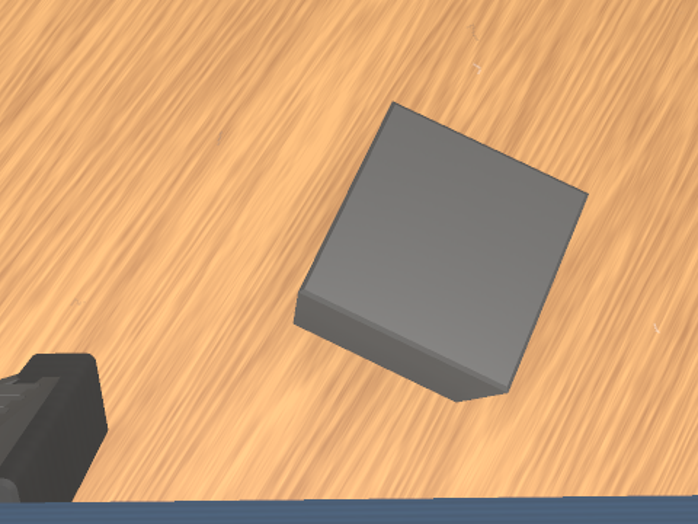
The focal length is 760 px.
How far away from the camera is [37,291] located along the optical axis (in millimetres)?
195

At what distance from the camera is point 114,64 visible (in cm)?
21.1

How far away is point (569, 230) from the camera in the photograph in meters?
0.162

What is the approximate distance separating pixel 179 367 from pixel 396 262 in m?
0.071

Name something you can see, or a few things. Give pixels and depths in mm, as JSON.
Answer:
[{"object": "block", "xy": [439, 258], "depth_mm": 158}]

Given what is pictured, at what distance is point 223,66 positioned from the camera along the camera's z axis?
8.43 inches

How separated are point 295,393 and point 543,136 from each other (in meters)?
0.102

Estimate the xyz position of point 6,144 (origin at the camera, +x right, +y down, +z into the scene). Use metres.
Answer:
(-0.093, -0.032, 0.203)

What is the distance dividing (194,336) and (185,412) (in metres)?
0.019

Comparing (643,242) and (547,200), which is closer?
(547,200)

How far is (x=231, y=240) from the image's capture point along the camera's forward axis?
20.3 cm

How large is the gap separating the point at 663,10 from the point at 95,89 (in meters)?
0.170

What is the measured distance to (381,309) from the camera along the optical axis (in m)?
0.154

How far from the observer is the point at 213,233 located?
20.3 centimetres

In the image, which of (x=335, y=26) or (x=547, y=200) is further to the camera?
(x=335, y=26)

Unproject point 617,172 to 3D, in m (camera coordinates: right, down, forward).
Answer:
(0.077, -0.026, 0.218)

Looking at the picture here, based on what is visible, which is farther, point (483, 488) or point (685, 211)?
point (685, 211)

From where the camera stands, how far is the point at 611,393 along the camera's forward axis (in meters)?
0.204
